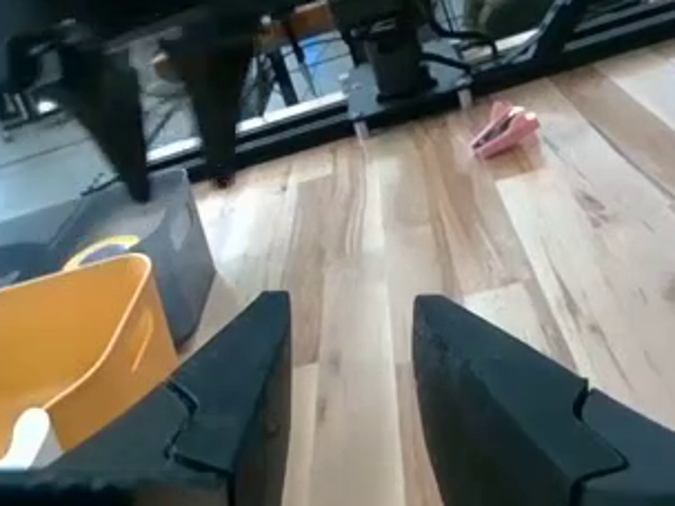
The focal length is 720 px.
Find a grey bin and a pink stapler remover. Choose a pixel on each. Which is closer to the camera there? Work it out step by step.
Grey bin: at (25, 249), depth: about 65.1 cm
Pink stapler remover: at (514, 127), depth: about 59.0 cm
Comparison: 59.0 < 65.1
Closer to the camera: pink stapler remover
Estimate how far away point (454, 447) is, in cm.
8.6
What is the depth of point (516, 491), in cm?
6.9
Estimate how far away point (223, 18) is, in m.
0.304
